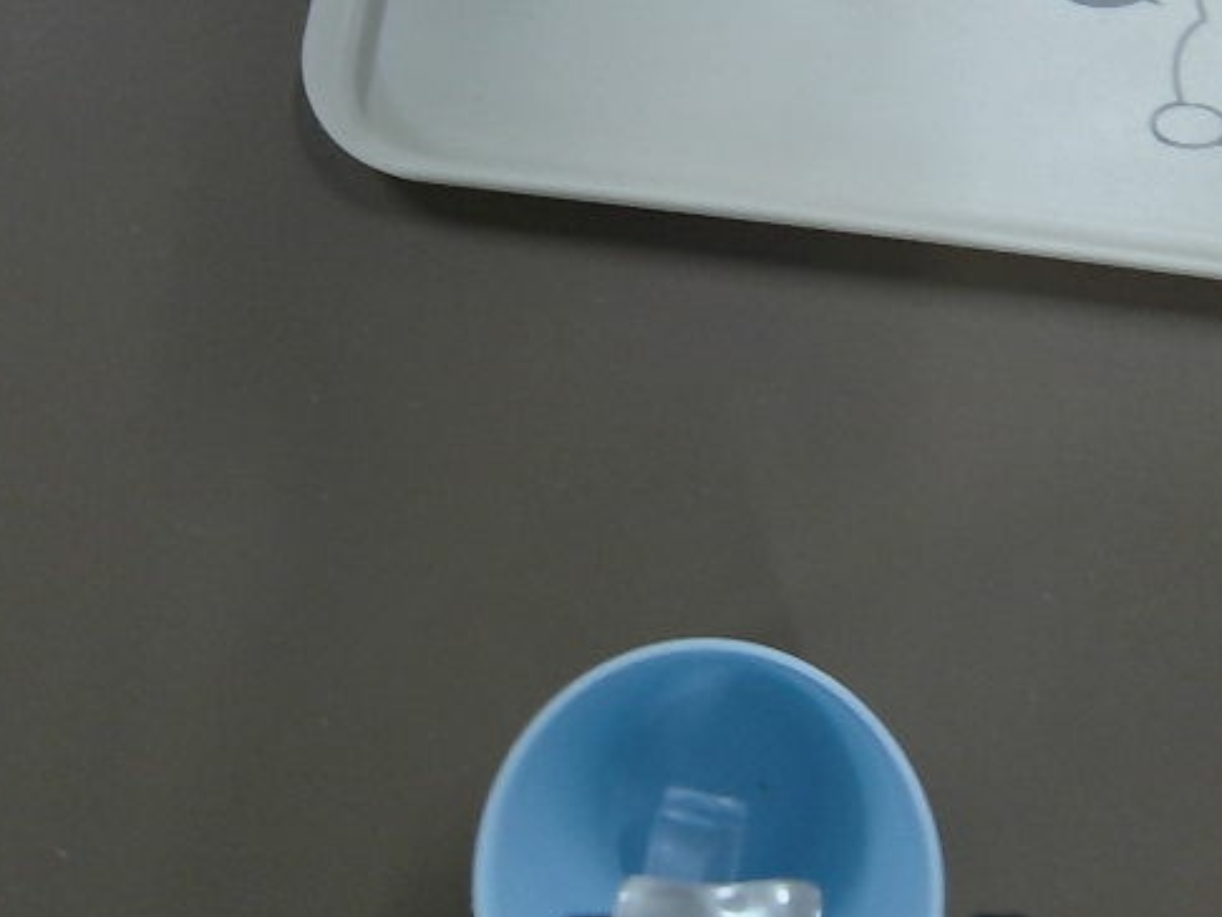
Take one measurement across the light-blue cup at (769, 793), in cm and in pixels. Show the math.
Actual size ≈ 7.3 cm
Edge pixels: (492, 793), (920, 793)
Apparent size = 920 - 492 = 428 px
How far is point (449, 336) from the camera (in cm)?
29.6
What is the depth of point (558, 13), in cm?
31.0
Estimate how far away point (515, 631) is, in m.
0.281
